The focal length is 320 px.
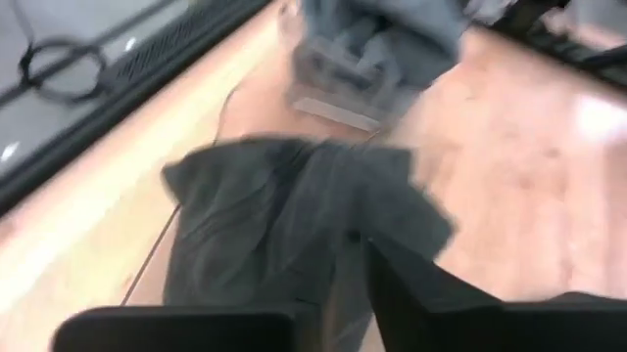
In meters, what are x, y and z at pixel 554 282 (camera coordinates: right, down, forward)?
(0.251, 0.109, 0.329)

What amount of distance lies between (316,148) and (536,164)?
13.97 inches

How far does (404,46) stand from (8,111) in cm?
167.7

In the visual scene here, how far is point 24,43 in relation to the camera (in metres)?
1.498

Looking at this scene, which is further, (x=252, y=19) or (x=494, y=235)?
(x=252, y=19)

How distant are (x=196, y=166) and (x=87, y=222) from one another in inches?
6.20

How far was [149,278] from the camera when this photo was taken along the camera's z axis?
0.885 feet

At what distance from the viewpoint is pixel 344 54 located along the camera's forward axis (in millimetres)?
319

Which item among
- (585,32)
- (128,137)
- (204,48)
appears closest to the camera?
(128,137)

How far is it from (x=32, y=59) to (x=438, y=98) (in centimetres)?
152.8

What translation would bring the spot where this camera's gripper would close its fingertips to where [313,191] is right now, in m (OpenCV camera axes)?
(-0.011, -0.012, 0.087)

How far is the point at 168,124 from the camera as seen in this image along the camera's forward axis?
350mm

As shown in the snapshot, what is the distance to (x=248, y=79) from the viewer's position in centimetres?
40.2

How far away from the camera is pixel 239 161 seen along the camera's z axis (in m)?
0.203

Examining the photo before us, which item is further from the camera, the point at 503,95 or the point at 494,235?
the point at 503,95

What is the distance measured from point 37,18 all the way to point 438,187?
214.5 cm

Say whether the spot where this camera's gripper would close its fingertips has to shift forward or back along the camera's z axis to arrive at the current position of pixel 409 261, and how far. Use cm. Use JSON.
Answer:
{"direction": "back", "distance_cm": 3.3}

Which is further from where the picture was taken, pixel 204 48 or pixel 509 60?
pixel 509 60

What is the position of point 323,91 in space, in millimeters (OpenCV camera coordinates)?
(8, -96, 347)

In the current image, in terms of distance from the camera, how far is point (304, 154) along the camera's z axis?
0.672 feet

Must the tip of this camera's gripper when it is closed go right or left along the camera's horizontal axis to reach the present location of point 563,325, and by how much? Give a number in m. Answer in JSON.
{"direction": "right", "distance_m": 0.017}

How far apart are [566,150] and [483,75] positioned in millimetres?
159

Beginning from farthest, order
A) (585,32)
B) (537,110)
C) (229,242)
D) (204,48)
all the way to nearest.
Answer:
1. (585,32)
2. (537,110)
3. (204,48)
4. (229,242)

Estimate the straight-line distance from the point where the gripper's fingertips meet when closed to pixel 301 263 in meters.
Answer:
0.036

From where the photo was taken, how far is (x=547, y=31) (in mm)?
548

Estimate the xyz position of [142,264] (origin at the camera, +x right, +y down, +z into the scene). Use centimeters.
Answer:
(-15.1, 7.5, 27.5)

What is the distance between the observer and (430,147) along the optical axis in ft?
1.306
